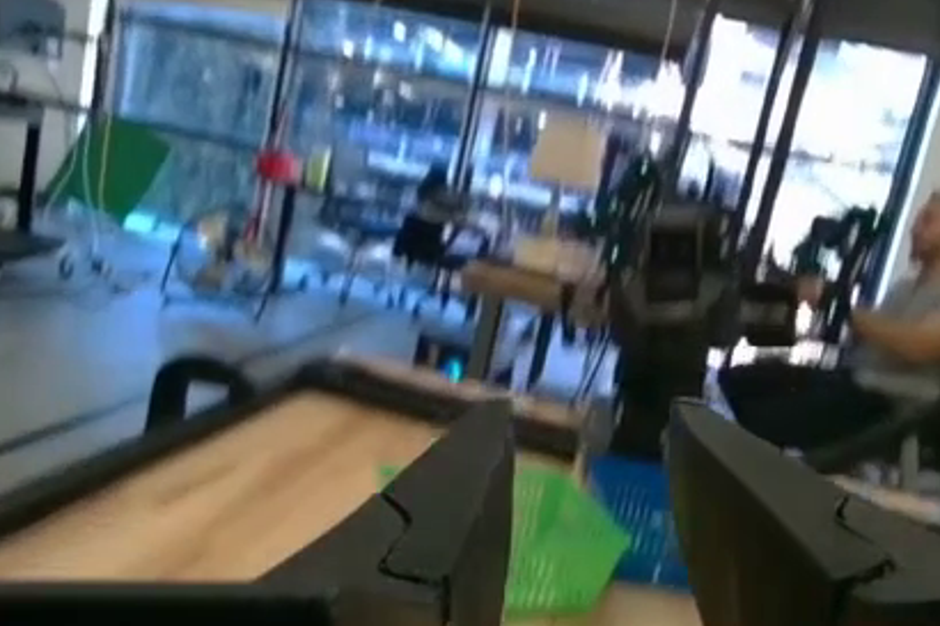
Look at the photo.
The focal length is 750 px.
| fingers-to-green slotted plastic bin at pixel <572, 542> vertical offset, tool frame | Down by 26.7 centimetres |
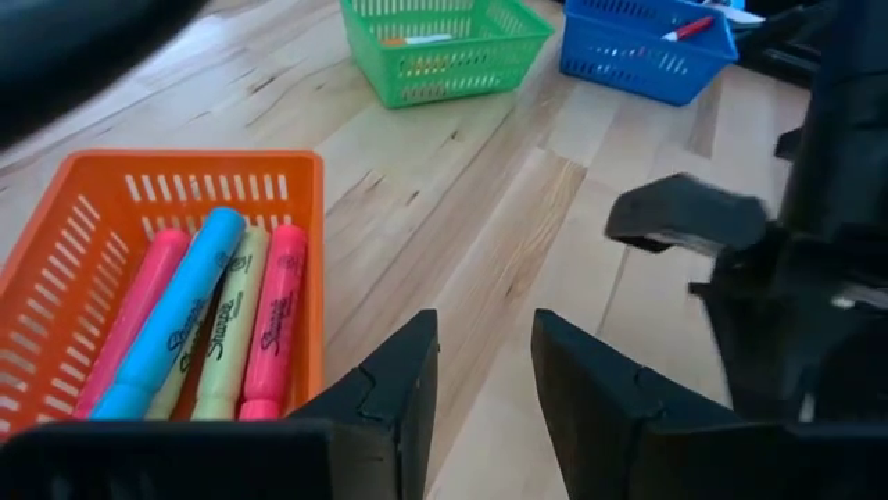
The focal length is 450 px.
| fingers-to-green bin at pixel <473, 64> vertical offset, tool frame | Up by 7.5 centimetres |
